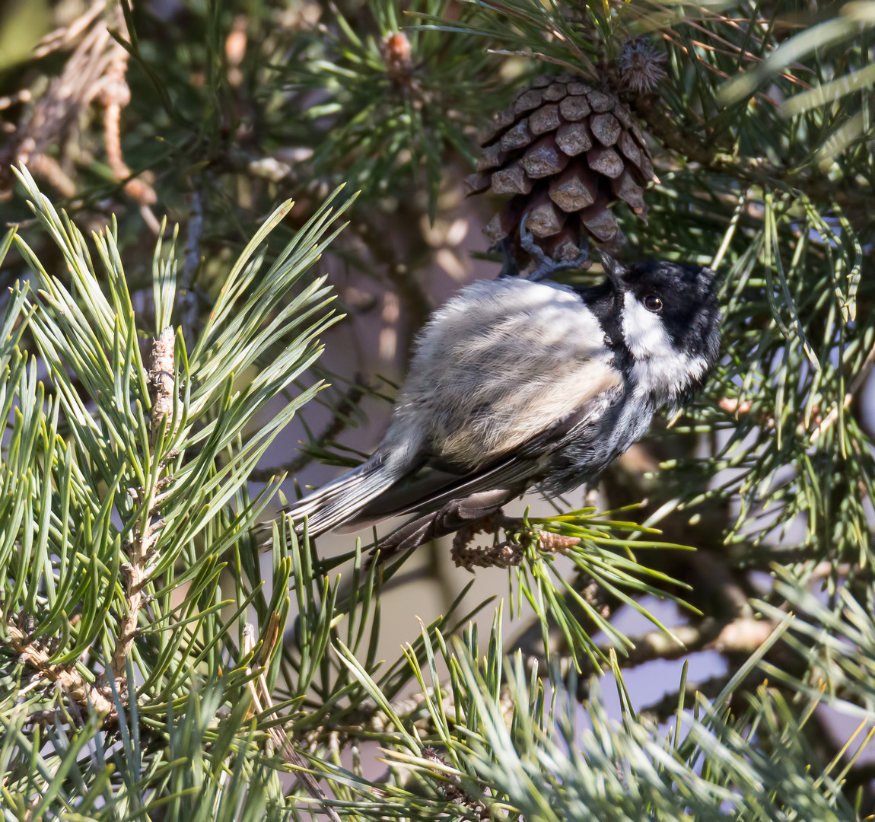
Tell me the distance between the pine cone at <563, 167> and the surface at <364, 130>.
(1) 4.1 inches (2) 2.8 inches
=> (2)
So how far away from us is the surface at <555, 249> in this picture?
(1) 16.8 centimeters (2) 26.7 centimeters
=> (2)
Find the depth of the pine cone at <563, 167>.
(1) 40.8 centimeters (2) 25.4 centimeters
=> (2)
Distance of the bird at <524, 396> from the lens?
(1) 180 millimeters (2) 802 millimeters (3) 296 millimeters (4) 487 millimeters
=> (3)
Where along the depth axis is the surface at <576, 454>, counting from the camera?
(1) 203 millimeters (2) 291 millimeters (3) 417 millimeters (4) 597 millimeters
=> (2)
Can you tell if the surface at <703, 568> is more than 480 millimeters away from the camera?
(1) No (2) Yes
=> (1)
